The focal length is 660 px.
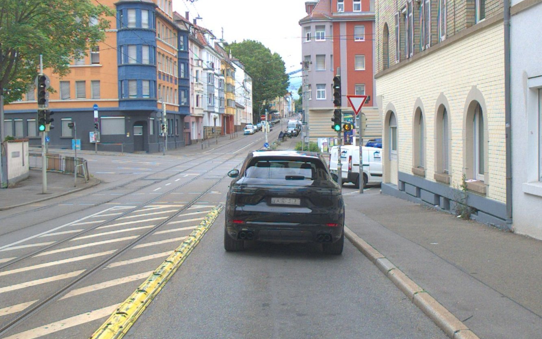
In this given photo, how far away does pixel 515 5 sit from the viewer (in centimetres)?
1173

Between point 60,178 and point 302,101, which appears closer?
point 60,178

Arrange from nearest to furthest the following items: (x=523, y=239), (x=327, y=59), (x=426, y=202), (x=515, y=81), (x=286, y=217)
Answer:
(x=286, y=217), (x=523, y=239), (x=515, y=81), (x=426, y=202), (x=327, y=59)

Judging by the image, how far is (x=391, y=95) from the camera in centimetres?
2372

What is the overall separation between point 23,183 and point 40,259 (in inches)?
940

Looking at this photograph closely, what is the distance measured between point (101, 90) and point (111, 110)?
224 cm

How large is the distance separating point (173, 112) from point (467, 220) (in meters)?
67.0

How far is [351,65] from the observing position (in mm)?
77917

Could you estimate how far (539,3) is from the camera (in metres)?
10.7

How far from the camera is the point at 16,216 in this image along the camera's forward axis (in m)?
17.6

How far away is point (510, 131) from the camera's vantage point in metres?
11.9

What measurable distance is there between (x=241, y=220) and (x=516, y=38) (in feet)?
19.8

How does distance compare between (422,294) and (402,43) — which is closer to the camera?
(422,294)

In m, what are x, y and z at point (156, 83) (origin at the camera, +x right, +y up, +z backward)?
(-11.86, 8.44, -67.69)

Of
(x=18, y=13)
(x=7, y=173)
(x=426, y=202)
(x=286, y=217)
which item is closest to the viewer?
(x=286, y=217)

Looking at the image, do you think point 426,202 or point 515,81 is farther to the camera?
point 426,202

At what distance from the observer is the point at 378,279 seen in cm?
873

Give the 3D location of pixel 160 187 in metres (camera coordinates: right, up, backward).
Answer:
(-4.76, -0.77, -28.54)

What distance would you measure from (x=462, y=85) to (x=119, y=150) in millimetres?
55165

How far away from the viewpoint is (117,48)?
66.3 m

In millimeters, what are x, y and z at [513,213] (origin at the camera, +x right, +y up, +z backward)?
(4477, -770, -12012)

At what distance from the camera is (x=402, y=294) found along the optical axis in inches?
305

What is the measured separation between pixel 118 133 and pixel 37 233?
54659 millimetres
